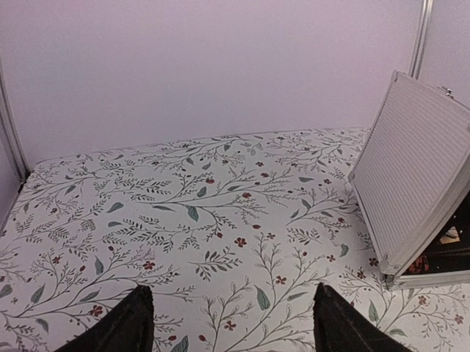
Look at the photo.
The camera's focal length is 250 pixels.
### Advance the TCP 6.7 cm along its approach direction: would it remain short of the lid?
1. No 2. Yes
2

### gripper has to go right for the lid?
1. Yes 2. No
1

